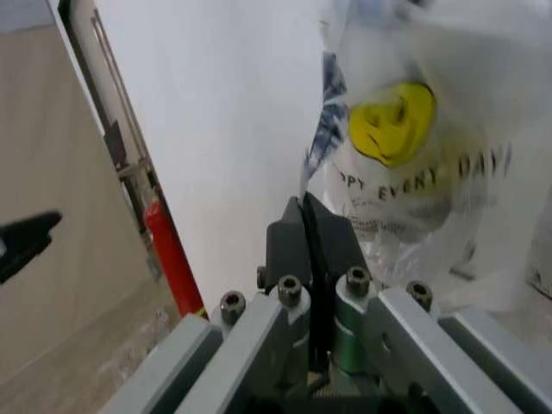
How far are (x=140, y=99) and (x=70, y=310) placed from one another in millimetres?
1543

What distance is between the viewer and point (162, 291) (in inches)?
71.40

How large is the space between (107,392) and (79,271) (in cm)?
100.7

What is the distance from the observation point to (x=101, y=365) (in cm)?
129.5

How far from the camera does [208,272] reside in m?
0.886

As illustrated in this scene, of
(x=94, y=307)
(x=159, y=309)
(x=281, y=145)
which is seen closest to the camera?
(x=281, y=145)

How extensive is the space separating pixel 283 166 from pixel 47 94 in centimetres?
197.1

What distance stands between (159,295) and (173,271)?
0.846 m

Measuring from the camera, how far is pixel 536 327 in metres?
0.321

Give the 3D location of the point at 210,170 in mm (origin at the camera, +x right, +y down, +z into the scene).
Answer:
(-158, -71, 716)

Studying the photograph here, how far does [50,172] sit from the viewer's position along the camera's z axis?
1.779 metres

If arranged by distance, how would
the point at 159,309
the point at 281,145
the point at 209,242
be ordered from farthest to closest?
the point at 159,309
the point at 209,242
the point at 281,145

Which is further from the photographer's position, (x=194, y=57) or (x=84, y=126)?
(x=84, y=126)

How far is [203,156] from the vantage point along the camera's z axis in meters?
0.718

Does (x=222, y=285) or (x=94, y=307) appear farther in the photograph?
(x=94, y=307)

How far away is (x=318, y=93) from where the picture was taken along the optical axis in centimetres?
45.7

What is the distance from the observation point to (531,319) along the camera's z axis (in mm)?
321

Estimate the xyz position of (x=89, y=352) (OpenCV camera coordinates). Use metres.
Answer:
(-0.982, 0.582, 1.480)

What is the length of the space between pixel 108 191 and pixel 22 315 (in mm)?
740

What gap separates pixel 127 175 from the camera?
310.1 cm

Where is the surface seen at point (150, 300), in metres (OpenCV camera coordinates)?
(-0.768, 0.439, 1.749)

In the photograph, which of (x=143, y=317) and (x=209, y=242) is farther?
(x=143, y=317)

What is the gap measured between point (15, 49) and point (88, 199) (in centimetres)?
76.9
